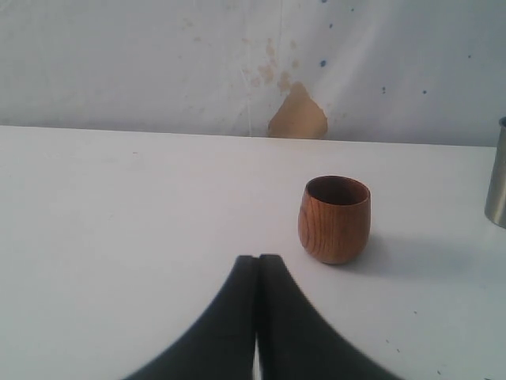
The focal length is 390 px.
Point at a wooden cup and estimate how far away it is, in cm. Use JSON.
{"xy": [334, 218], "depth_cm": 38.1}
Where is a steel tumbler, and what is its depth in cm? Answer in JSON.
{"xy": [497, 186], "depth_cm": 47.8}
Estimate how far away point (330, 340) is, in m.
0.073
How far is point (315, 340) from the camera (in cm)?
7.2
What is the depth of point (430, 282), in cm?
39.3
